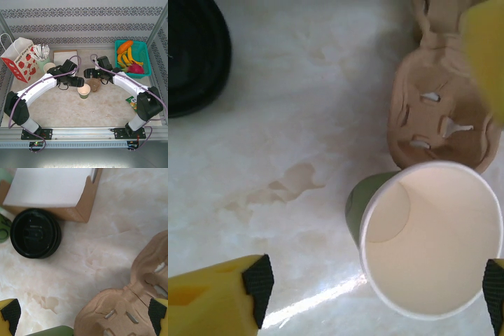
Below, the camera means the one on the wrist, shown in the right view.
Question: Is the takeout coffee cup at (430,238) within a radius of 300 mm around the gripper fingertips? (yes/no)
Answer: Yes.

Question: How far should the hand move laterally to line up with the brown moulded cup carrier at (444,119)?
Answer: Right: 64 mm.

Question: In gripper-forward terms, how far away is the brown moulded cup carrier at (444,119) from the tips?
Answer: Approx. 196 mm.

